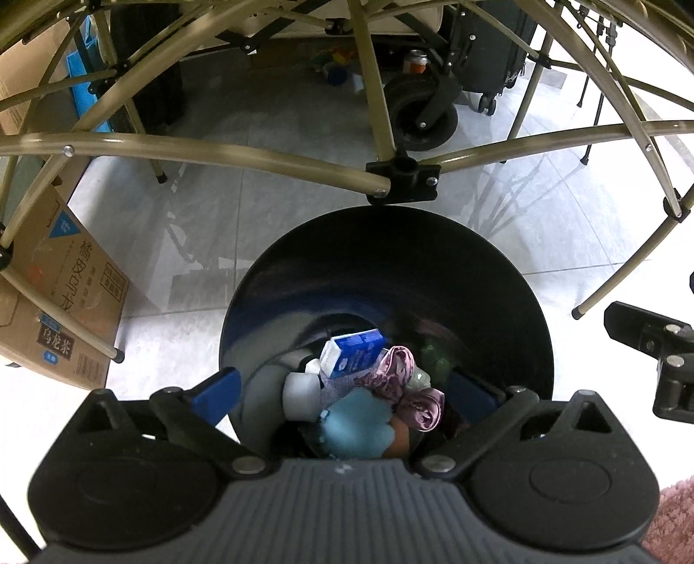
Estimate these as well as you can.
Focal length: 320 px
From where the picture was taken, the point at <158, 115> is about 0.549 metres away.
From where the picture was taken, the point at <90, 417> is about 0.067 metres away.
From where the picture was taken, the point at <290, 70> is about 0.903 metres away.
